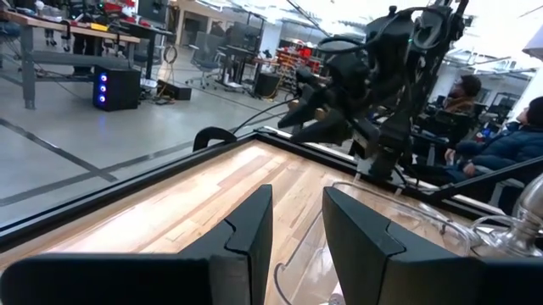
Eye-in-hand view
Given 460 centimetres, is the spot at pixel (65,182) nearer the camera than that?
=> Yes
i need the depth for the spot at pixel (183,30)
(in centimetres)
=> 469 centimetres
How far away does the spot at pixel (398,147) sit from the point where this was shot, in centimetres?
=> 68 centimetres
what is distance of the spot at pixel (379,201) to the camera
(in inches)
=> 26 inches
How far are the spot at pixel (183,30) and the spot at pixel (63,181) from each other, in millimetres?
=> 3532 millimetres
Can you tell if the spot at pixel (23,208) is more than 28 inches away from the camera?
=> Yes
